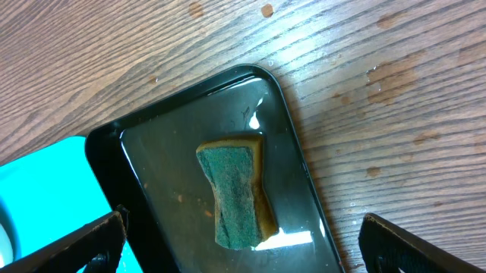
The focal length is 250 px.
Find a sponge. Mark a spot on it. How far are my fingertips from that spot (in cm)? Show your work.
Where the fingertips would meet: at (240, 225), depth ≈ 9.5 cm
Sponge: at (230, 156), depth ≈ 20.0 cm
Forward = object depth − fingertip depth = 20.0 − 9.5 = 10.5 cm
Right of the fingertips ≈ -0.8 cm
Down from the fingertips ≈ -1.8 cm
Straight-line distance = √(forward² + right² + down²) = √(10.5² + (-0.8)² + (-1.8)²) = 10.7 cm
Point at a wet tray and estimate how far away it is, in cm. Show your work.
Pixel: (140, 148)
Opposite edges: (129, 223), (304, 163)
Size in pixels = √((304 − 129)² + (223 − 163)²) = 185 px
Physical size ≈ 18.0 cm
Depth = focal length × physical size / size in pixels = 250 × 18.0 / 185 = 24.3 cm
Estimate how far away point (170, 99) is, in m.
0.210
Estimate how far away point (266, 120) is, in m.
0.211
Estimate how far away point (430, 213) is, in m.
0.198
